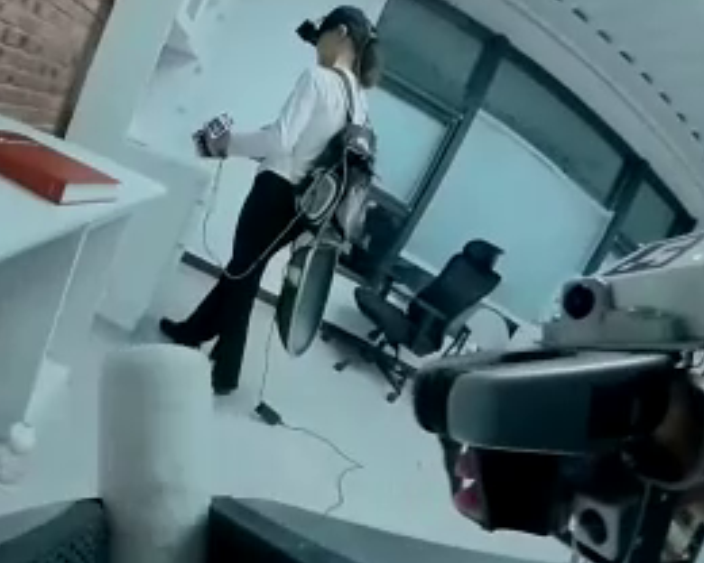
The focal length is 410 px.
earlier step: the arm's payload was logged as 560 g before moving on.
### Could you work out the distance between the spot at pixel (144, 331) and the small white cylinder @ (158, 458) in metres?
Best guess: 1.9 m.

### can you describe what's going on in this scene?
someone in a white top, dark trousers and a headset is standing in a tilted view of an office-like room, wearing a backpack with cables and holding a device out in front. there's an office chair by the big windows or glass panels behind them, and a white surface with a book on it to the left. some dark equipment fills the lower right up close.

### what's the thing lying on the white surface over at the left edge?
a red book

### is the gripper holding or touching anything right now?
there's a white cylinder between the dark pieces at the bottom, but it's not clear if it's actually being gripped.

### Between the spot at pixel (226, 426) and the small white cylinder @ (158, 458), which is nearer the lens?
It looks like the small white cylinder @ (158, 458) is nearer.

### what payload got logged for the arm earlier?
560 g

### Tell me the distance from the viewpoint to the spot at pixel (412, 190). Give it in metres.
The depth is 3.6 m.

